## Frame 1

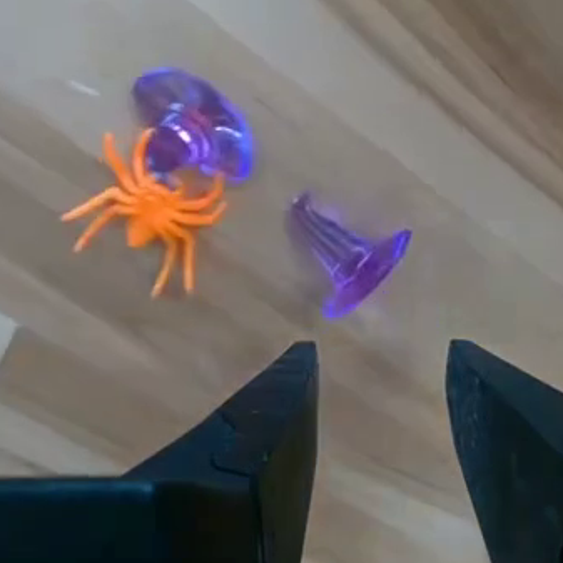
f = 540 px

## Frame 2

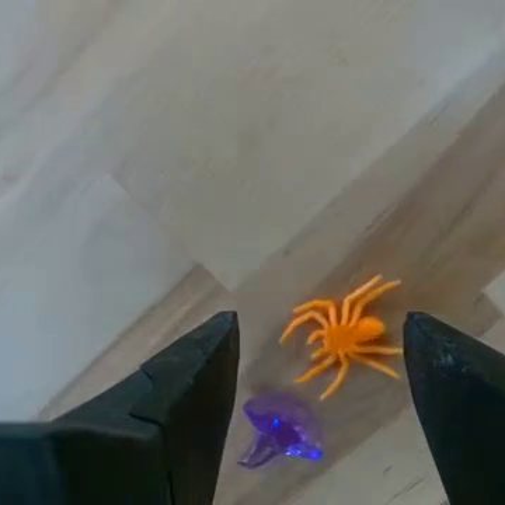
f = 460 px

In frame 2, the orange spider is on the right.
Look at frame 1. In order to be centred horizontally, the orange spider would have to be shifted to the right.
